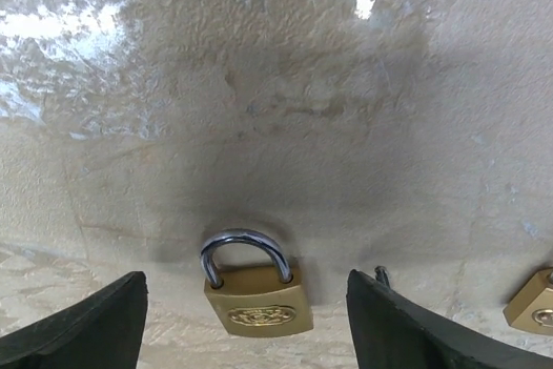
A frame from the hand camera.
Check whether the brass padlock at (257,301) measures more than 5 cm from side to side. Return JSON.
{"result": false}

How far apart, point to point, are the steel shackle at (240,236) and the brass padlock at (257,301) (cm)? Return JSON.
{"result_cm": 2.8}

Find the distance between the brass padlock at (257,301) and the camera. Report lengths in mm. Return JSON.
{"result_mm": 151}

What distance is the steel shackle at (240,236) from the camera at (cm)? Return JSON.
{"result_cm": 13.9}

